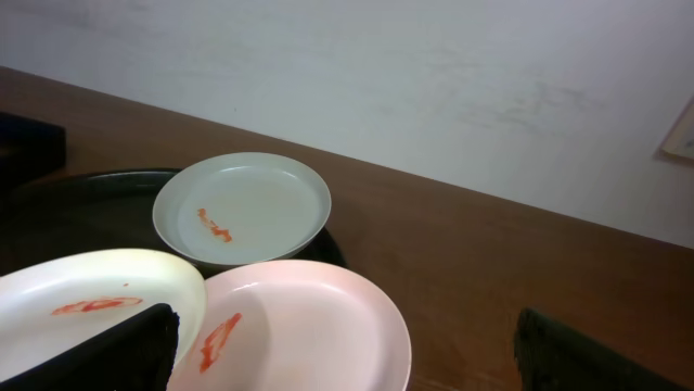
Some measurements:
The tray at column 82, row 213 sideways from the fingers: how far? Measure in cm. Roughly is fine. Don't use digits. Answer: Left: twenty-eight centimetres.
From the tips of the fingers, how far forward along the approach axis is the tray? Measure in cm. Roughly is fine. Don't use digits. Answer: Twenty-five centimetres.
